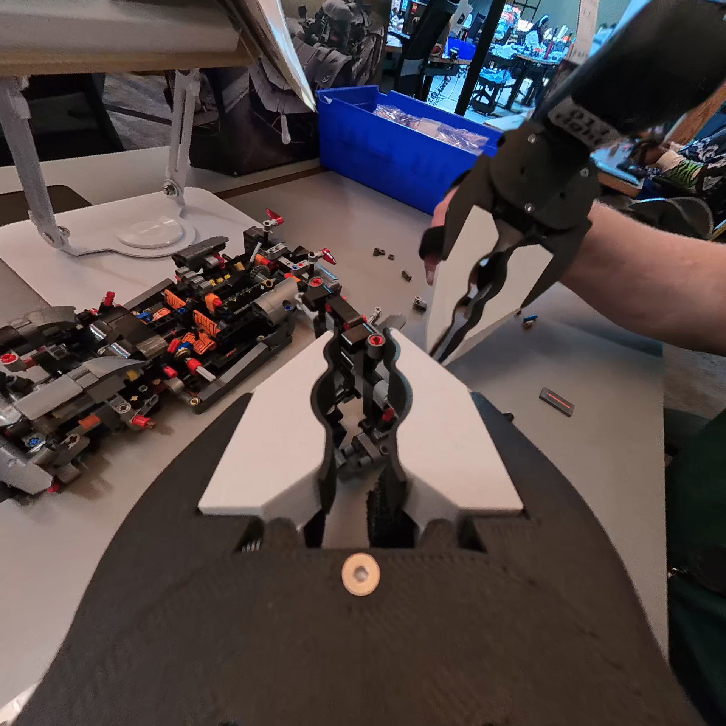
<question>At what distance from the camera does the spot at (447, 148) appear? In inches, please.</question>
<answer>17.1</answer>
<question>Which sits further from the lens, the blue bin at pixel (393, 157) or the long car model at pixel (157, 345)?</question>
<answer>blue bin</answer>
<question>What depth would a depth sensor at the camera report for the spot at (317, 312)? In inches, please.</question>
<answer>6.4</answer>
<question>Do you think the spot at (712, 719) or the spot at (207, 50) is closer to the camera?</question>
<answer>spot at (712, 719)</answer>
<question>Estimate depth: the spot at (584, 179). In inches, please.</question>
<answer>7.7</answer>
